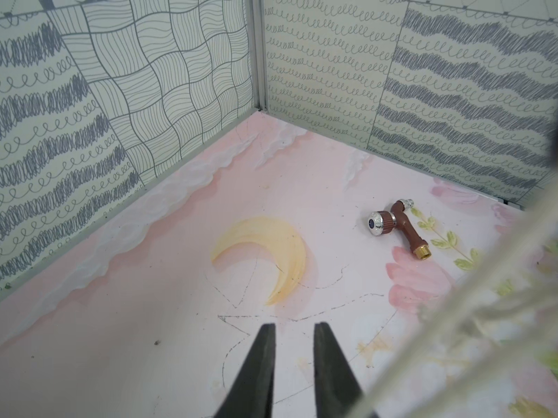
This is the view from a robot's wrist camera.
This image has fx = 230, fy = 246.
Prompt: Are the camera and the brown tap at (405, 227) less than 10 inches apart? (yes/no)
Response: no

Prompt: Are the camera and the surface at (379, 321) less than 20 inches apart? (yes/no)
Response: yes

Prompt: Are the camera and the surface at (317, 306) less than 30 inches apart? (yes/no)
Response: yes

